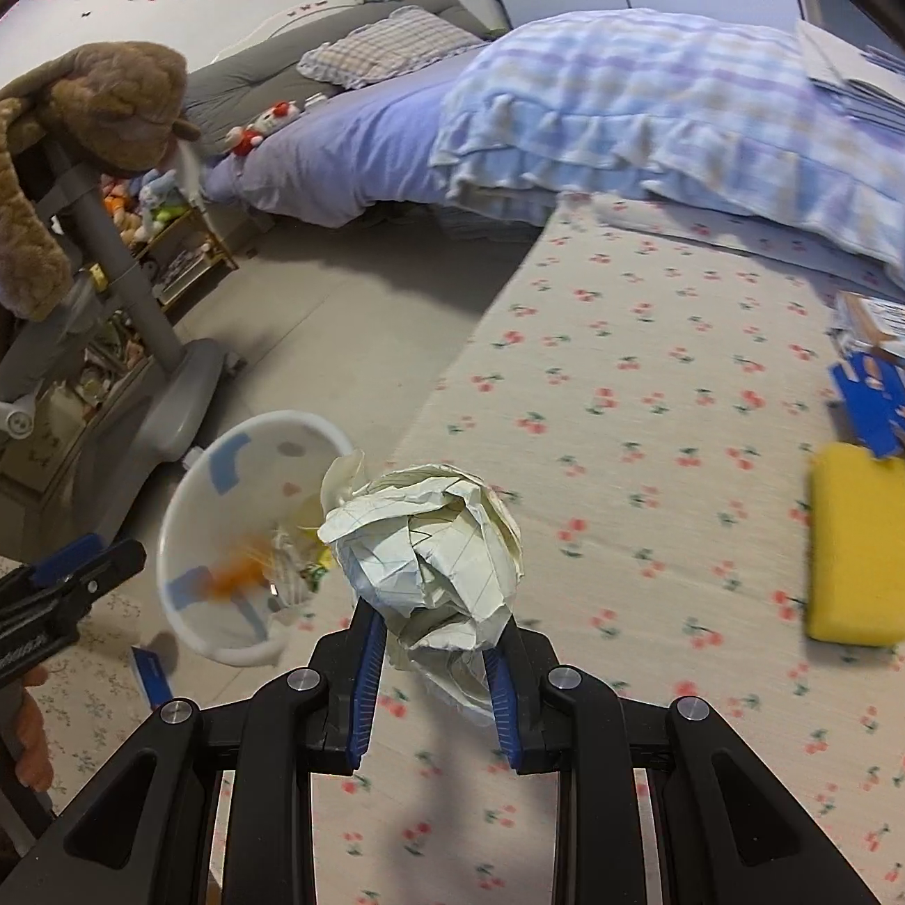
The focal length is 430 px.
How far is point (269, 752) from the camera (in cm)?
5.6
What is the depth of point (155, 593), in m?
0.711
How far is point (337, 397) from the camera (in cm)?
75.9
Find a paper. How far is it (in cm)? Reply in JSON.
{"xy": [425, 541], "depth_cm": 9.7}
